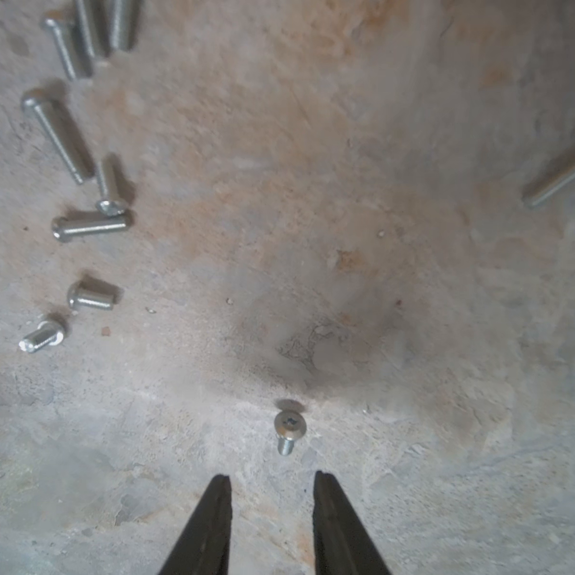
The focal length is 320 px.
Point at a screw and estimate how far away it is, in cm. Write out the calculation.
Pixel: (287, 422)
Edge pixels: (287, 410), (293, 445)
Apparent size = sqrt((293 - 287)^2 + (445 - 410)^2) = 36 px
Physical size: about 1.4 cm
Distance from the camera = focal length * physical size / apparent size = 320 * 1.4 / 36 = 12.4 cm
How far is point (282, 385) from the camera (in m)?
0.119
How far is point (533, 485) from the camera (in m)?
0.127
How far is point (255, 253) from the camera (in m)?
0.105
